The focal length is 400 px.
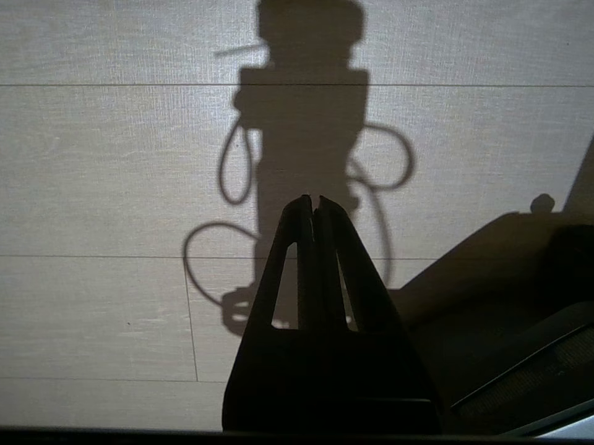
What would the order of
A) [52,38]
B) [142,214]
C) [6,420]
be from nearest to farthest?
[52,38]
[142,214]
[6,420]

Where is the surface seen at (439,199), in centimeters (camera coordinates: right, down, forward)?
(15.9, -2.6, 45.9)

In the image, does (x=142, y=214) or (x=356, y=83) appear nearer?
(x=356, y=83)

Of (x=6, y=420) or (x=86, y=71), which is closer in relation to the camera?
(x=86, y=71)

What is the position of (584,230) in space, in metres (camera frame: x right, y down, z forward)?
(0.316, 0.009, 0.457)

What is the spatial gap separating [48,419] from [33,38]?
1.758 ft

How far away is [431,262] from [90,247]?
0.410 metres

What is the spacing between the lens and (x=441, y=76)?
407 millimetres

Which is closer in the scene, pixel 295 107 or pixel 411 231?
pixel 295 107

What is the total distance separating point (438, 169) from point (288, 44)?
8.07 inches

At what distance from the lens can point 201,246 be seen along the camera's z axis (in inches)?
18.66

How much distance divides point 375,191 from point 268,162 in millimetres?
124

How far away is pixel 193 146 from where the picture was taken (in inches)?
16.82

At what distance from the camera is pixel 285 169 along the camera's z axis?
0.440 meters

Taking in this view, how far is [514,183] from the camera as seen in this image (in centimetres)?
45.4

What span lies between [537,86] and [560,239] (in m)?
0.179

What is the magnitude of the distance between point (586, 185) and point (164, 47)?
0.471 metres

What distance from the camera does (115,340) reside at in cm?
52.7

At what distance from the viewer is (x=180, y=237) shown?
0.469 metres

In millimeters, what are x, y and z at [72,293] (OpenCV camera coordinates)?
(-286, 90, 497)

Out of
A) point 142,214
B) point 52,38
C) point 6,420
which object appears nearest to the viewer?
point 52,38

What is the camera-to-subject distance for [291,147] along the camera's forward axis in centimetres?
43.1

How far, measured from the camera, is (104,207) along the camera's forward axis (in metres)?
0.452
